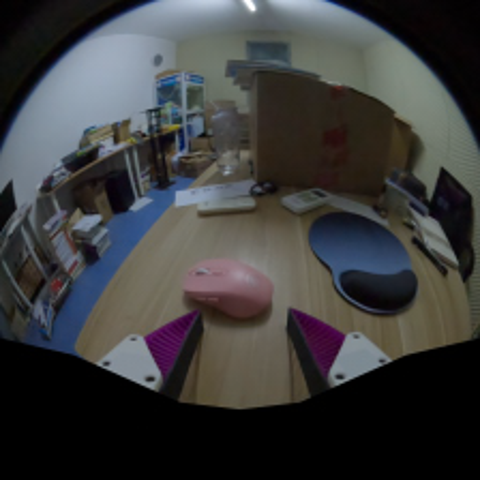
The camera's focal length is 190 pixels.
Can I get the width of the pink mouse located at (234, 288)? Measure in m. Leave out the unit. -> 0.059
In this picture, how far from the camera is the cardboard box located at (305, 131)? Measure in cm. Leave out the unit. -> 38.0
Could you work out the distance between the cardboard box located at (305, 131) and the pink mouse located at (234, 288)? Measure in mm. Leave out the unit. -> 399
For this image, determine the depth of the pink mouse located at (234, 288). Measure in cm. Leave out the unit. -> 19.3
